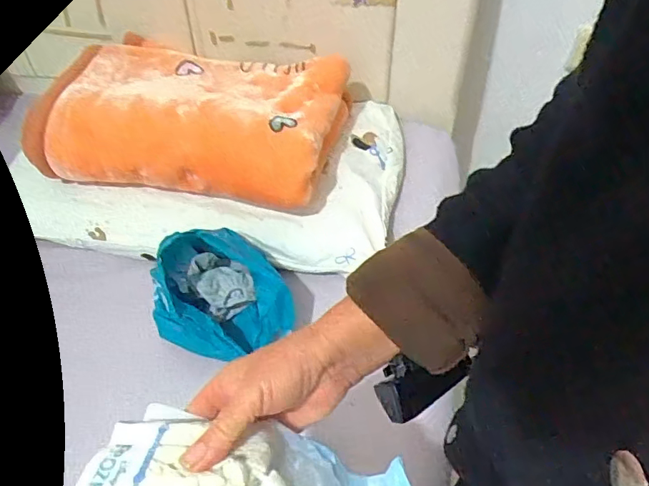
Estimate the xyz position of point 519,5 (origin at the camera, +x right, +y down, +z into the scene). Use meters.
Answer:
(0.364, -0.442, 0.949)

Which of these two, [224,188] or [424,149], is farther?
[424,149]

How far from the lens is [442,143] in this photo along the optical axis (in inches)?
42.09

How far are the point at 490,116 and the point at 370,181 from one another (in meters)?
0.392

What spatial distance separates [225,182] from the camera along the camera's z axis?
29.99 inches

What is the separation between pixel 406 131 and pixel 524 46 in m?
0.300

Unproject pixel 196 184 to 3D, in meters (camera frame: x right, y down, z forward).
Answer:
(-0.193, -0.088, 0.774)

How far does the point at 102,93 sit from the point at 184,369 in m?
0.468

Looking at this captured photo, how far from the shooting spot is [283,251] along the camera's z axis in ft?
2.625

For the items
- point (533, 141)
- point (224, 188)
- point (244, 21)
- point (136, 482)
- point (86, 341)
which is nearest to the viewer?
point (136, 482)

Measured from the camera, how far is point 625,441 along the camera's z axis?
0.314 m

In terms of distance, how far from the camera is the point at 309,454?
36.3 cm

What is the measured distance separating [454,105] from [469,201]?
0.721 meters

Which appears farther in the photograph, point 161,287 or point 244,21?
point 244,21

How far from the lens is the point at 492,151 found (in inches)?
44.42

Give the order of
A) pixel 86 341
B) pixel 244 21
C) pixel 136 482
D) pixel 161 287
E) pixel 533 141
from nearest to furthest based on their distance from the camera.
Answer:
pixel 136 482
pixel 533 141
pixel 161 287
pixel 86 341
pixel 244 21

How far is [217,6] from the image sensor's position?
3.360 ft

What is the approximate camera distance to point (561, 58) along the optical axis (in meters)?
1.095

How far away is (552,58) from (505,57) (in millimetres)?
130

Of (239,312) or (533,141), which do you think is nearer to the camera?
(533,141)

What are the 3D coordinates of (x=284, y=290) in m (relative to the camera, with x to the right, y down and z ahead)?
(-0.059, 0.071, 0.759)

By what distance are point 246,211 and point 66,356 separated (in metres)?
0.390

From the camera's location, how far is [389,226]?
0.833m
